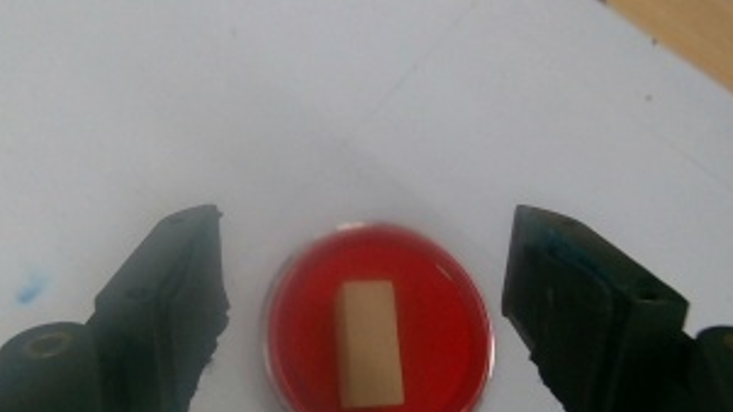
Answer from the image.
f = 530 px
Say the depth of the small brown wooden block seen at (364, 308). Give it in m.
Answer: About 0.156 m from the camera.
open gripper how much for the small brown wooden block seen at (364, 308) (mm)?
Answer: Close to 17 mm.
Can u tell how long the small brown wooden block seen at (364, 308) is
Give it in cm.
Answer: 3.5 cm.
